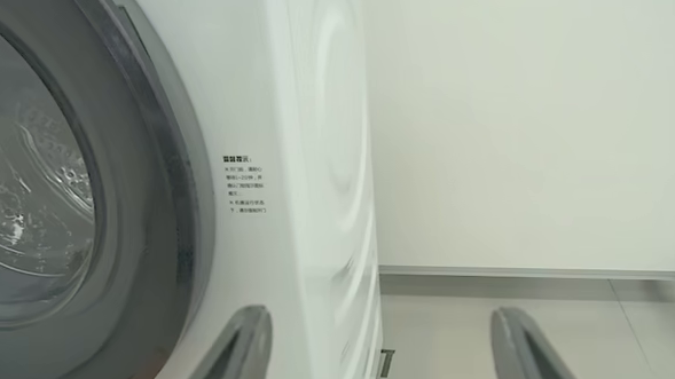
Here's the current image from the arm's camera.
Which sits in front relative to the camera, the point at [400, 8] or the point at [169, 9]?
the point at [169, 9]
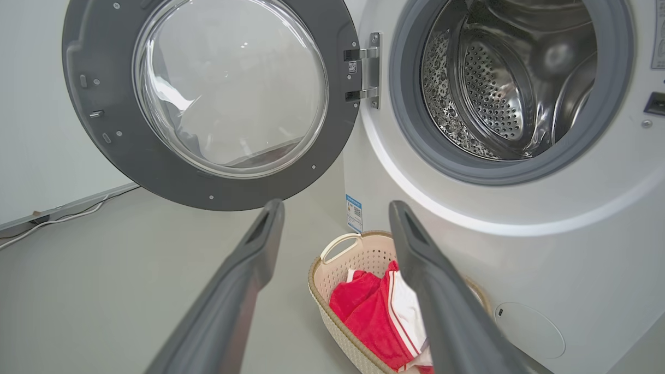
Which sits in front relative to the camera, the point at [312, 117] or the point at [501, 21]?
the point at [501, 21]
